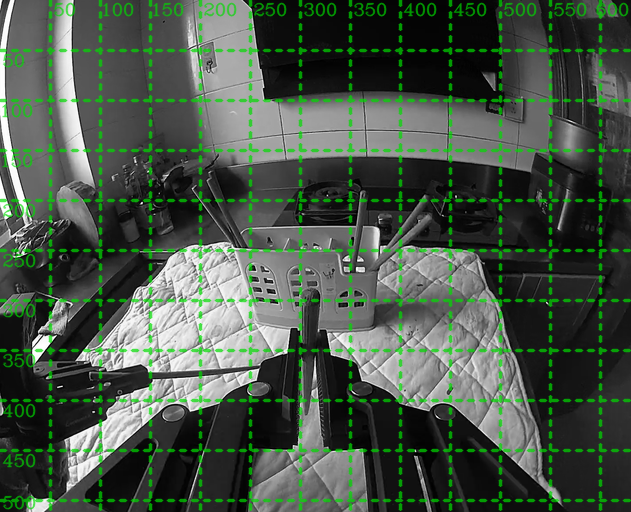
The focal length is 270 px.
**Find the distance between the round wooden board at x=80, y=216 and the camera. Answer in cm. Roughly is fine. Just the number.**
66

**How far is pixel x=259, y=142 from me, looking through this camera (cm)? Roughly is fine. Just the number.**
104

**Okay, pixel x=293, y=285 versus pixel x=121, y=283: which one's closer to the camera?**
pixel x=293, y=285

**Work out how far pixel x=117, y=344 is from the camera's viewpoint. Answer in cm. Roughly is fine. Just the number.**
39

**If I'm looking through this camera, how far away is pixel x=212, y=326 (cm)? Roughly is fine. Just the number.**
42

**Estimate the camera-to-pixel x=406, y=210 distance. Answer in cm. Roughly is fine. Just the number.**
81

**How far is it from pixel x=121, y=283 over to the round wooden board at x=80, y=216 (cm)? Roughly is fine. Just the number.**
30

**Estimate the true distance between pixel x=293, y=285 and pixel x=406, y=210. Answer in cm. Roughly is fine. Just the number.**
58

